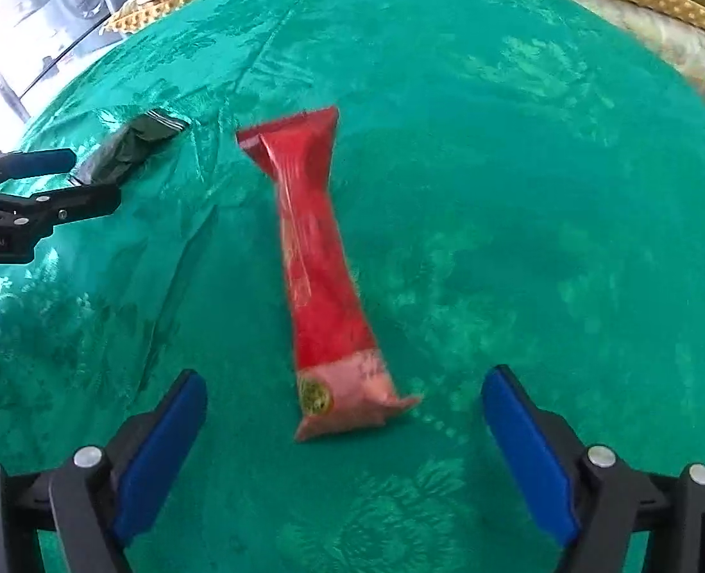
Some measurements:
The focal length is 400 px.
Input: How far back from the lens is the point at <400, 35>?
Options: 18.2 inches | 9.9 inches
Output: 9.9 inches
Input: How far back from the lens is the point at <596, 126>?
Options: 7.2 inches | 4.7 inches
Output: 7.2 inches
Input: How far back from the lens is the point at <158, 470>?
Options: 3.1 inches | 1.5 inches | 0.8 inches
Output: 3.1 inches
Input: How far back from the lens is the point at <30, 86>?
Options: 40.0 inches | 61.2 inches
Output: 40.0 inches
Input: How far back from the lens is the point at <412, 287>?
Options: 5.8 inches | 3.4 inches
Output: 5.8 inches
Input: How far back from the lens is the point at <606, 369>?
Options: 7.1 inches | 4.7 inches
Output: 4.7 inches
